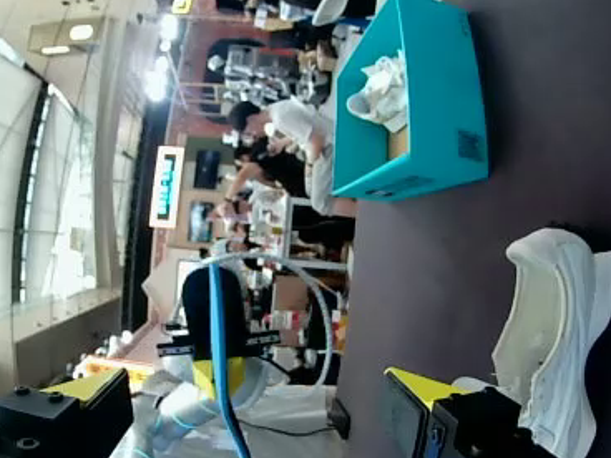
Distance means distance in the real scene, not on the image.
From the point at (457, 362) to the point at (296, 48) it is 4.7 m.
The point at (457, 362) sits 0.5 m from the camera.
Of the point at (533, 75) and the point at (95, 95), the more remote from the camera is the point at (95, 95).
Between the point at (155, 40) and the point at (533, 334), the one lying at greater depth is the point at (155, 40).
